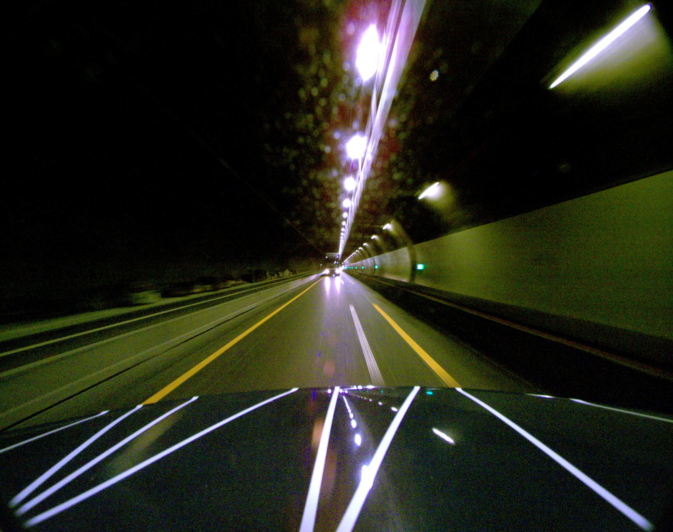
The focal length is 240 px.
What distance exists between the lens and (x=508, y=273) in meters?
8.39

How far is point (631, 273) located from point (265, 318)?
364 inches

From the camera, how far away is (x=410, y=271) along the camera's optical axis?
1982cm

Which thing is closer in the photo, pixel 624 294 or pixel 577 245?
pixel 624 294

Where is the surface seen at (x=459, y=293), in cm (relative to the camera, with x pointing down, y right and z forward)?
(121, 588, 1144)

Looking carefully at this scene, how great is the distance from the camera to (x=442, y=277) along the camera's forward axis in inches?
542

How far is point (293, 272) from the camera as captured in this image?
50.4 metres

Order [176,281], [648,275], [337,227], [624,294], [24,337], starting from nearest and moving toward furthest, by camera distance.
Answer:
[648,275] < [624,294] < [24,337] < [176,281] < [337,227]

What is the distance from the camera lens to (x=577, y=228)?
5840 mm

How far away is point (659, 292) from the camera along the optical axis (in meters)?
4.46

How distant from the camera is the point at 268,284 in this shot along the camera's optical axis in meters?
25.4

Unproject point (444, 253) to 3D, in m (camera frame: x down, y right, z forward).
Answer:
(-0.83, 6.03, 13.34)

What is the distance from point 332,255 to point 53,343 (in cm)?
3632

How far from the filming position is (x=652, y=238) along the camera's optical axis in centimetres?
451

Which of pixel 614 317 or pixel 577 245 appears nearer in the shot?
pixel 614 317

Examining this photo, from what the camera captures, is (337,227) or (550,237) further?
(337,227)

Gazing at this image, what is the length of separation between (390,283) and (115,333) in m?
17.6

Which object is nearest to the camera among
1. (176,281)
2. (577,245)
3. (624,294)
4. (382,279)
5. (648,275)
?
(648,275)

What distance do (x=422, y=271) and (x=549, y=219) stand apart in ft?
34.6

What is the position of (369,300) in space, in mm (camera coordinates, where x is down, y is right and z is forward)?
(1530, 1542, 11461)

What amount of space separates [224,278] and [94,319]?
13423 mm

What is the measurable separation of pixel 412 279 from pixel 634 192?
14.6 meters

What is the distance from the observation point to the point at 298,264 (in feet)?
210
